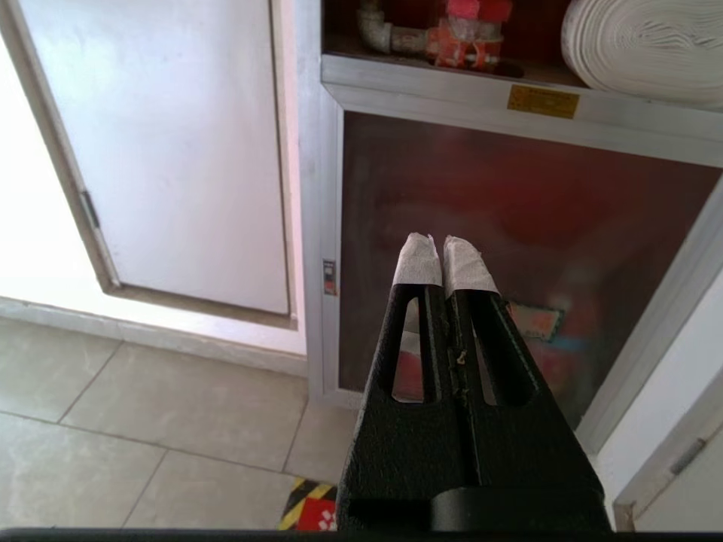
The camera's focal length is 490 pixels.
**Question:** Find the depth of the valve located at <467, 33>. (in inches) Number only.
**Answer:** 26.3

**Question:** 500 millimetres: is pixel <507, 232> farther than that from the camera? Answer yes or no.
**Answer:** Yes

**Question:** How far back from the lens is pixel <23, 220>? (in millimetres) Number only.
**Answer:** 1314

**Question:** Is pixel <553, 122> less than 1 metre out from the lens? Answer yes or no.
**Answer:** Yes

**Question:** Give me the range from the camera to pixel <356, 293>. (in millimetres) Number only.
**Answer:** 964

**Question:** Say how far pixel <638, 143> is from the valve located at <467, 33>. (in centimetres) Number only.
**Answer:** 28.4

